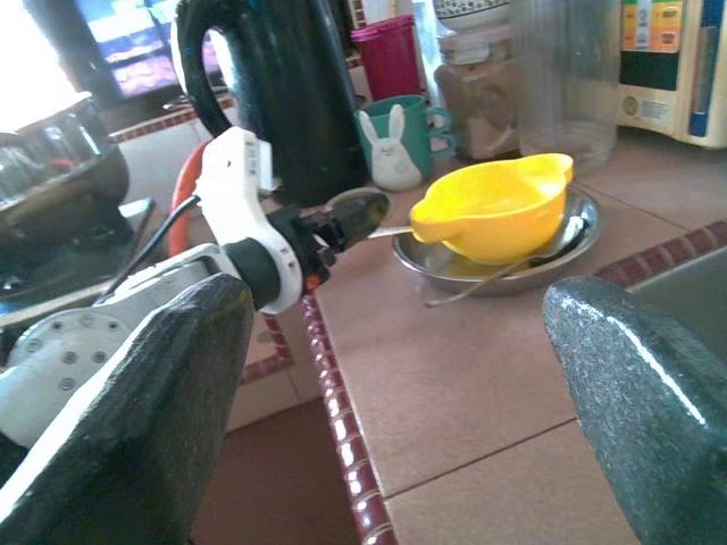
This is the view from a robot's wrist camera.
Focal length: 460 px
Out of the spot at (17, 350) and the spot at (658, 151), the one further from the camera is the spot at (658, 151).
The spot at (255, 35) appears at a camera distance of 48.8 cm.
Between the spot at (428, 292) and the spot at (642, 103), the distance is 30.3 cm.
Seen from the camera, the spot at (428, 292) lies at a depth of 36.6 cm.
Comparing how far the spot at (511, 363) and the spot at (218, 321) are from the camera, the farther is the spot at (511, 363).
The camera sees the spot at (642, 103) at a depth of 45.2 cm.
Straight-line distance, the spot at (218, 321) to the spot at (17, 350): 18.8 cm.
